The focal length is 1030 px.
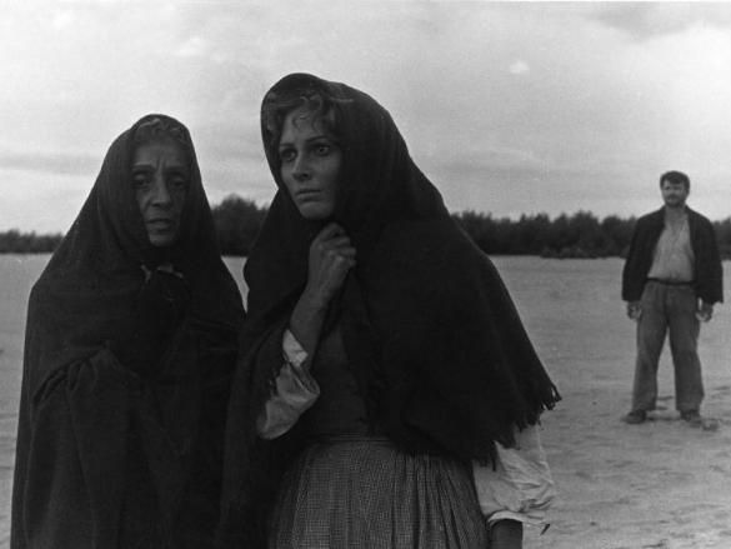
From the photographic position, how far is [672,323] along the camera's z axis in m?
8.38

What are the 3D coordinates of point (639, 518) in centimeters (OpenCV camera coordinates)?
(153, 136, 575)

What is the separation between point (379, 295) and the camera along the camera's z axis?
2.45 metres

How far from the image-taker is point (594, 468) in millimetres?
6997

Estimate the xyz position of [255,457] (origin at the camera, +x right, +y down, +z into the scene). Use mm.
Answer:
(-269, 447, 2515)

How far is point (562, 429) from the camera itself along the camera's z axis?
27.8 ft

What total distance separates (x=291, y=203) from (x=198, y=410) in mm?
728

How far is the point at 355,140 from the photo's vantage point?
2.43 m

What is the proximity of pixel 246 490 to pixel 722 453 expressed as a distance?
561cm

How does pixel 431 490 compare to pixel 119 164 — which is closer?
pixel 431 490

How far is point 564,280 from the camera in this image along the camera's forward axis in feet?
86.3

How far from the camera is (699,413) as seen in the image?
856 centimetres

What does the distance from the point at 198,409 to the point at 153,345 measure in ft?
0.73

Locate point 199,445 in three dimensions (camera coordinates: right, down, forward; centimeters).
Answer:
(-47, 49, 293)

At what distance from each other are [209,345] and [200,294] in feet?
0.53

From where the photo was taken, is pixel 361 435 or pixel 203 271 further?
pixel 203 271

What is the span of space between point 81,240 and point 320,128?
3.16ft

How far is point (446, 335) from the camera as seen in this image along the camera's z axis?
241 cm

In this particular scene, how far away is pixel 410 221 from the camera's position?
2.48m

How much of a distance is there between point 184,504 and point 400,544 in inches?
30.7
